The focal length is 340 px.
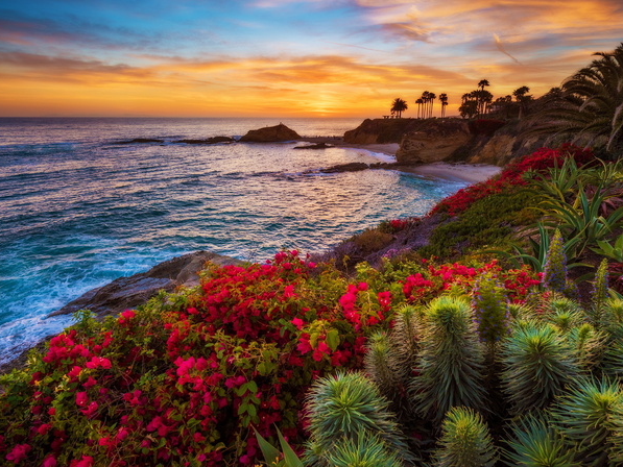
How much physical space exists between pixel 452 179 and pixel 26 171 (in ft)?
161

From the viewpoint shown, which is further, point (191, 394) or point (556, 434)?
point (191, 394)

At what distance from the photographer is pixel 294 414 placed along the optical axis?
308 centimetres

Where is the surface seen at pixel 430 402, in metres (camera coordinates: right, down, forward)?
(0.64, 0.92, 1.85)

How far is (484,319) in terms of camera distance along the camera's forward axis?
2082 mm

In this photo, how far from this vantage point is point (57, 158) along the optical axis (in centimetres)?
5142

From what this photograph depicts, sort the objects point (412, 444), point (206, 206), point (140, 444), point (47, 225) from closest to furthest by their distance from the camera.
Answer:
point (412, 444), point (140, 444), point (47, 225), point (206, 206)

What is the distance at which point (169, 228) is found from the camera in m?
21.4

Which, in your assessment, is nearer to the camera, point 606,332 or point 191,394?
point 606,332

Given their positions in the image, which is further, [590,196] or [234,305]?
[590,196]

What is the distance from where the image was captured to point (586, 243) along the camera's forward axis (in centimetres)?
581

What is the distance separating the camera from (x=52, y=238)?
19.3 meters

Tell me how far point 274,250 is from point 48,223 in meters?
15.4

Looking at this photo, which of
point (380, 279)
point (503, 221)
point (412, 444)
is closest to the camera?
point (412, 444)

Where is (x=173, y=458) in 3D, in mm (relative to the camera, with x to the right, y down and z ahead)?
(-1152, 1882, 2869)

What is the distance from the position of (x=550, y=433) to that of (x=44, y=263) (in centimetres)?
1970

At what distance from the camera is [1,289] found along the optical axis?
13353 mm

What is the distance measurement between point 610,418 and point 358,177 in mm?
40516

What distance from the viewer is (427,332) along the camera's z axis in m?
1.90

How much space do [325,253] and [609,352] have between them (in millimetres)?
11621

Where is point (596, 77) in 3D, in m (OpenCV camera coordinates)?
(10.32, -5.65, 12.29)

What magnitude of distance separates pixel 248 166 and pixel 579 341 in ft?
170

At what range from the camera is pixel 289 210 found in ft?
86.7
